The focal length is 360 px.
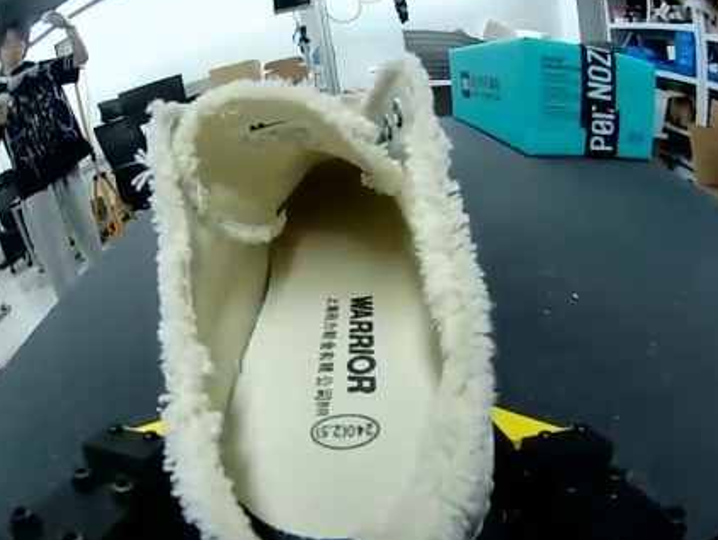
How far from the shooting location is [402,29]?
2.52m

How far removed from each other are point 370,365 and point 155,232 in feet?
0.95

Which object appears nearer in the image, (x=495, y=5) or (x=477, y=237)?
(x=477, y=237)

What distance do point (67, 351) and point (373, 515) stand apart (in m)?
0.20

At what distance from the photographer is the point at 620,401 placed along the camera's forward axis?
3.93 inches

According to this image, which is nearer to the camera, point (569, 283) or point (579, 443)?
point (579, 443)

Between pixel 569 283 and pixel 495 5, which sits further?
pixel 495 5

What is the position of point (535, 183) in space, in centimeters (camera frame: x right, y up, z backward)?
(16.5, 8.1, -30.0)

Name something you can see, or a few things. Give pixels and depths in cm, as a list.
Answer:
- pale printed insole (329, 355): 10.5 cm

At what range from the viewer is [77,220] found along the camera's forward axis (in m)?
1.38

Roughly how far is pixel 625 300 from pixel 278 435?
6.76 inches

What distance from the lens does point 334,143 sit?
0.10 metres

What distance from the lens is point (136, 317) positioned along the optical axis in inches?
7.19

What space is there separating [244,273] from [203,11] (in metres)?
3.42

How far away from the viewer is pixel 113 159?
6.295 ft

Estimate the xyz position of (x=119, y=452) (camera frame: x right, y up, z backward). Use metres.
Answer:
(-0.052, -0.040, -0.058)

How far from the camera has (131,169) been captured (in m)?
2.00

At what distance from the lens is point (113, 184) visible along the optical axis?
7.409 ft
